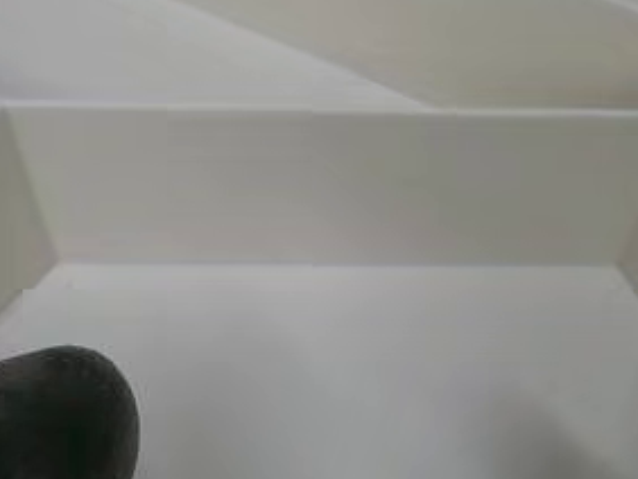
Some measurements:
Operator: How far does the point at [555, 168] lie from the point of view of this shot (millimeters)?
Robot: 149
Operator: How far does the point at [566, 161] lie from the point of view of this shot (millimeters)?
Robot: 148
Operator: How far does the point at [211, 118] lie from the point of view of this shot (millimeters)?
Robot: 143
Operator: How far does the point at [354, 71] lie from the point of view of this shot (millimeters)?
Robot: 209
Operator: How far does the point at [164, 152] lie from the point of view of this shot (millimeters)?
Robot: 148
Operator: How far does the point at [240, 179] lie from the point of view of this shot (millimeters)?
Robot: 150
